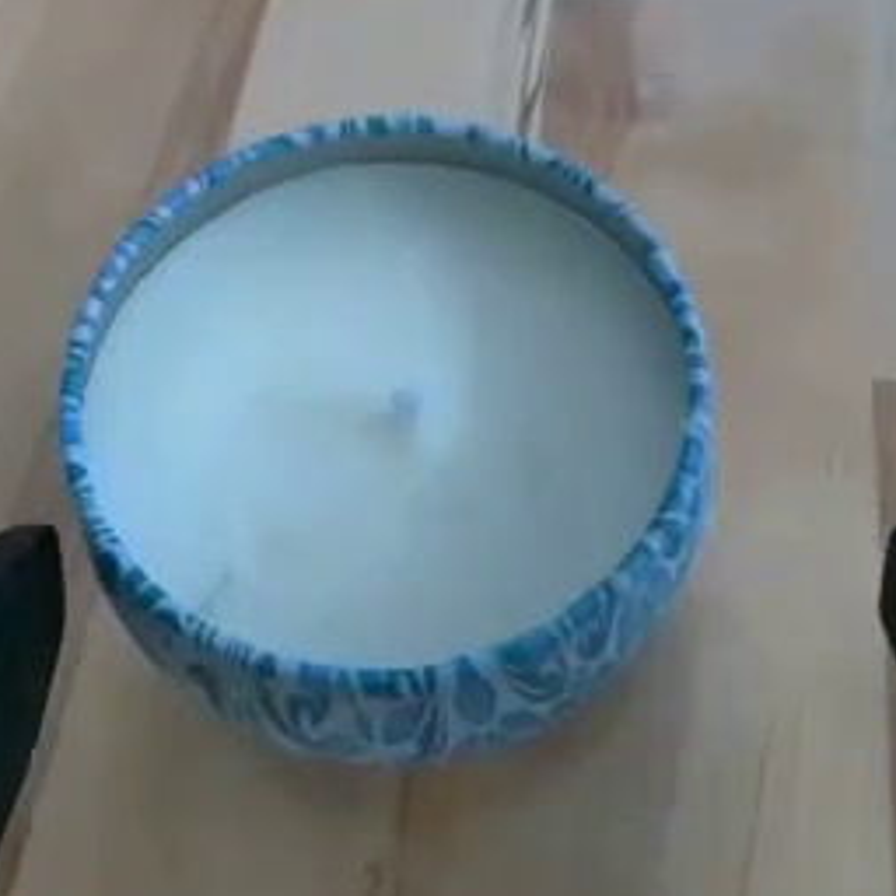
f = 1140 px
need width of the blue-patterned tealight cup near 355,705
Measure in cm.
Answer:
5.7 centimetres
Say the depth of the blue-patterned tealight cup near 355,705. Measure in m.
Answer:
0.091 metres
